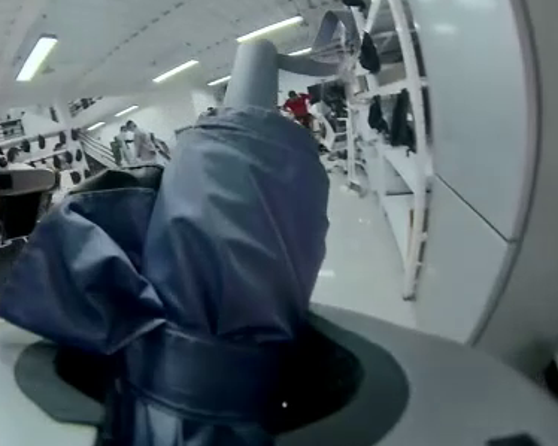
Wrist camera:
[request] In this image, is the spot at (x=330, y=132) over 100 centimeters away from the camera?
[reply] Yep.
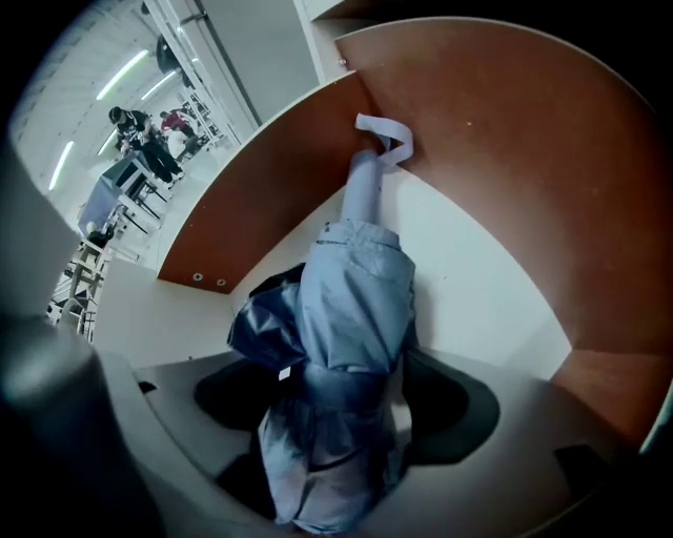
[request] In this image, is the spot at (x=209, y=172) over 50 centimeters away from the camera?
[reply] Yep.
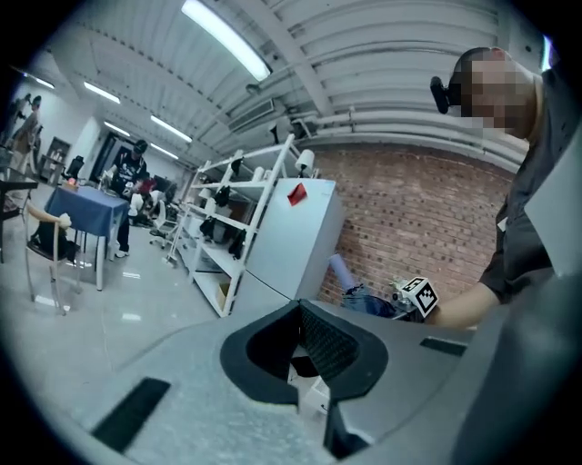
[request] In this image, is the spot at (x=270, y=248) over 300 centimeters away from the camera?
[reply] Nope.
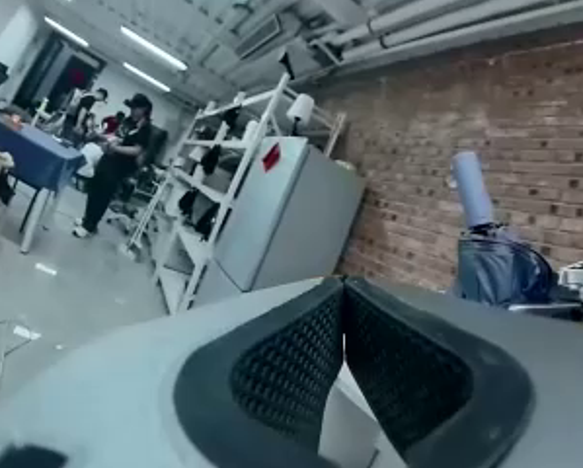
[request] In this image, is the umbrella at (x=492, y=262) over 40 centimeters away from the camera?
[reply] Nope.
